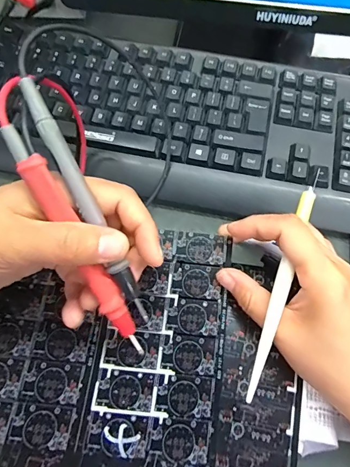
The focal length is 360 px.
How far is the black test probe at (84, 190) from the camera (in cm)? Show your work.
Edges: (21, 76), (145, 323)
Physical span ≈ 15.0 cm
Span in the image = √((145 - 21)² + (323 - 76)²) = 276 px
Depth = focal length · physical span / span in the image = 360 · 15.0 / 276 = 19.6 cm
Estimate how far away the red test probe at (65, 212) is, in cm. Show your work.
Edges: (6, 124), (142, 354)
Physical span ≈ 14.5 cm
Span in the image = √((142 - 6)² + (354 - 124)²) = 267 px
Depth = focal length · physical span / span in the image = 360 · 14.5 / 267 = 19.6 cm
